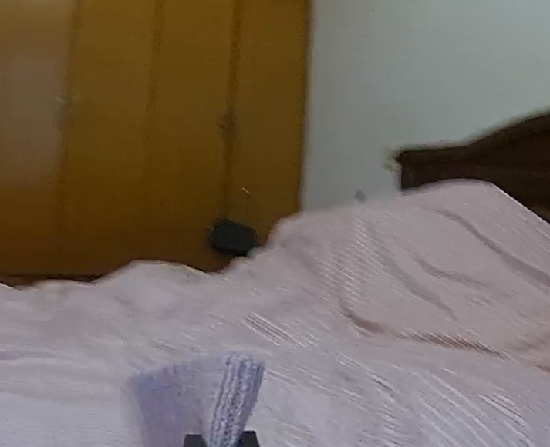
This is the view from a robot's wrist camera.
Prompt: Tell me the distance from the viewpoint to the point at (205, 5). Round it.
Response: 3.1 metres

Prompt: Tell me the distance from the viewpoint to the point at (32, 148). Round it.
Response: 2.8 metres

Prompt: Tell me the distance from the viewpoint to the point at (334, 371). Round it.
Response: 0.8 metres

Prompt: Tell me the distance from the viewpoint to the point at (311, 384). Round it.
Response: 0.8 metres

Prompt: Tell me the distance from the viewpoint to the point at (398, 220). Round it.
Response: 1.4 metres

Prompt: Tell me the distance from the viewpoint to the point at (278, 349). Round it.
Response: 0.9 metres

